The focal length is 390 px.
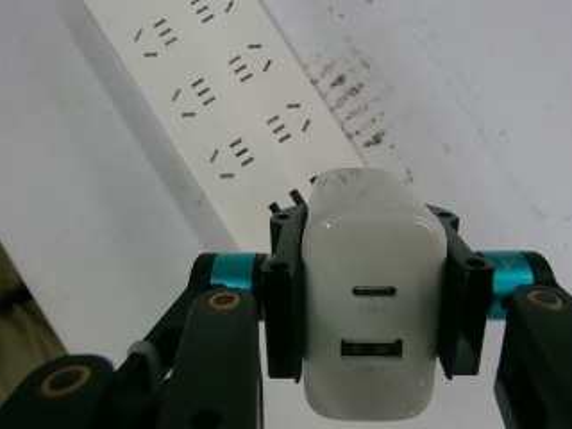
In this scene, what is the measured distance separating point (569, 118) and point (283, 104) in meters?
0.190

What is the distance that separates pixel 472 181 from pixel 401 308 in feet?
0.636

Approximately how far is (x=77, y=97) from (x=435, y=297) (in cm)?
26.6

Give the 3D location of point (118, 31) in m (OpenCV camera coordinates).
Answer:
(-0.097, -0.107, 0.235)

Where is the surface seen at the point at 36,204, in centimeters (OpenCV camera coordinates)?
(-16.0, -0.6, 26.4)

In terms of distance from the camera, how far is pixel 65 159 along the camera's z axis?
26.3 cm

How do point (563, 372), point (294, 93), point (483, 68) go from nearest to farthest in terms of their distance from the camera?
point (563, 372)
point (294, 93)
point (483, 68)

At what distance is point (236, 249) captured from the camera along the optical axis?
25.3 cm

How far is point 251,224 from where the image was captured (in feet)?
0.736

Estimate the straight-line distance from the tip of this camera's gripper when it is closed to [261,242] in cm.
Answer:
11.7

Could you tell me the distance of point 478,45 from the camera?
0.248 metres

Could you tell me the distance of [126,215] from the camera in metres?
0.259

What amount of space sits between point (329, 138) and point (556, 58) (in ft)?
0.552

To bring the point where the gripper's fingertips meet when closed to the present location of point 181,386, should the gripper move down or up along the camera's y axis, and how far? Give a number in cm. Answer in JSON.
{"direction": "down", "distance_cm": 1.6}

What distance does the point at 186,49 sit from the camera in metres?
0.231

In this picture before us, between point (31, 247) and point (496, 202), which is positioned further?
point (31, 247)

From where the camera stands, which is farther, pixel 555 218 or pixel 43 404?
pixel 555 218

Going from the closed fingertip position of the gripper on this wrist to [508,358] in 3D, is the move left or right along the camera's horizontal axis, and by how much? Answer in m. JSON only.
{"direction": "right", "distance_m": 0.022}

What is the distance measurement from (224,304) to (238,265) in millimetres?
13

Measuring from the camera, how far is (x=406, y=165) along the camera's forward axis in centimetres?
24.7

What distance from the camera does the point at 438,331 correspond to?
0.276 ft

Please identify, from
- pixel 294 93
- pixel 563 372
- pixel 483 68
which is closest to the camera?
pixel 563 372

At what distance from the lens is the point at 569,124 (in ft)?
0.790

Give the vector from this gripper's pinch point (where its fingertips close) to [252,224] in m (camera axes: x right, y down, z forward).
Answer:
(-0.037, -0.001, 0.113)

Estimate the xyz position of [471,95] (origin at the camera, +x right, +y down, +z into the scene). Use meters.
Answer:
(0.122, -0.079, 0.246)

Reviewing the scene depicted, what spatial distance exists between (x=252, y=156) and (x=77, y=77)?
0.444 feet

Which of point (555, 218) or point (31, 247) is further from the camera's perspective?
point (31, 247)
